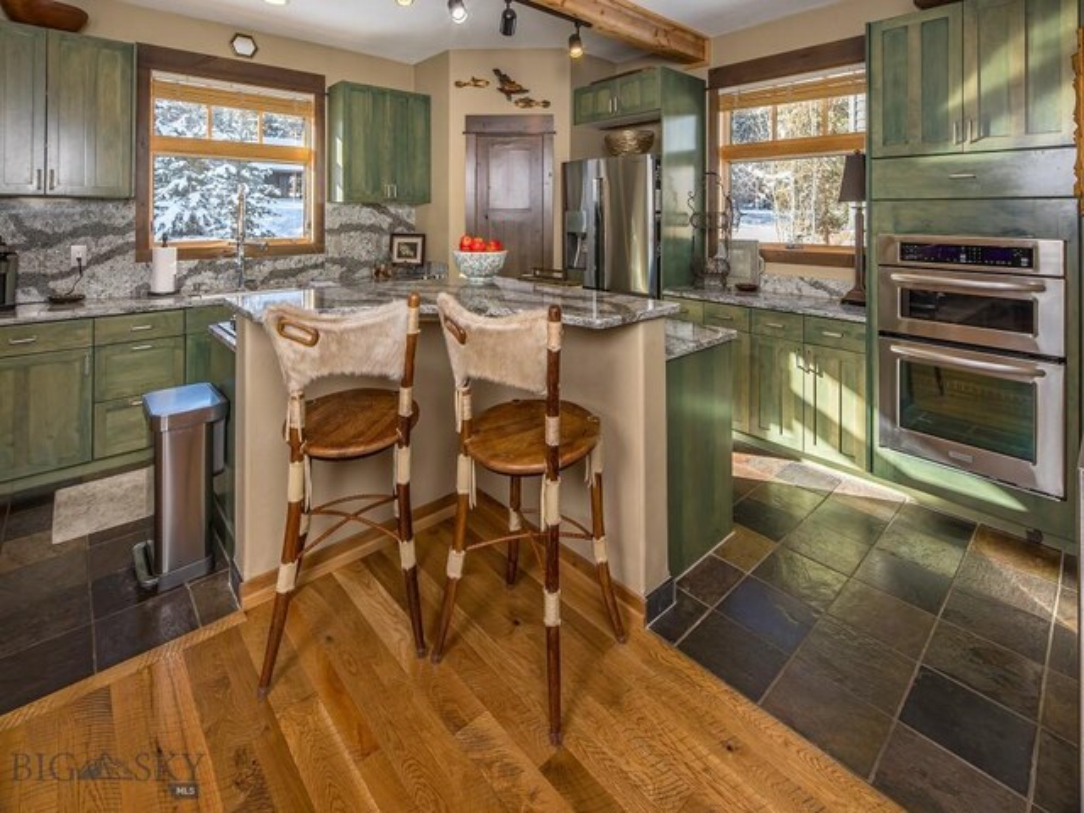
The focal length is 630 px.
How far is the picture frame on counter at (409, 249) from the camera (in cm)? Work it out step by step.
Edges: (389, 248), (425, 248)
Real span ≈ 29.6 cm
Span in the image = 425 - 389 = 36 px
Depth = focal length * real span / span in the image = 630 * 29.6 / 36 = 518.0 cm
